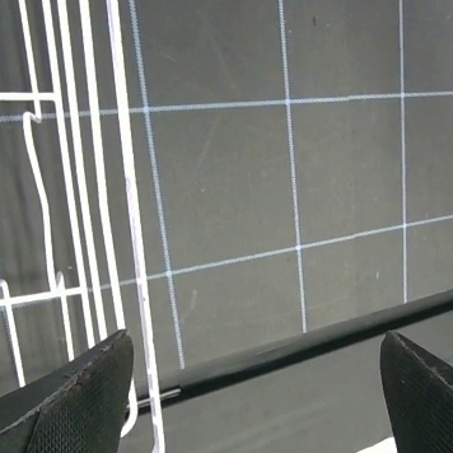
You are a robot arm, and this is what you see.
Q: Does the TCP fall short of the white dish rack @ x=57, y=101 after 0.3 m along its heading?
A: no
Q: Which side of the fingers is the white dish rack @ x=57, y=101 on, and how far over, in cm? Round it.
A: 12 cm left or so.
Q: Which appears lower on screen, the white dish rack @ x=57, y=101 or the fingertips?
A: In the image, the fingertips appear lower than the white dish rack @ x=57, y=101.
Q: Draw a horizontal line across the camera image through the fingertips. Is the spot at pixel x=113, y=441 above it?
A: No.
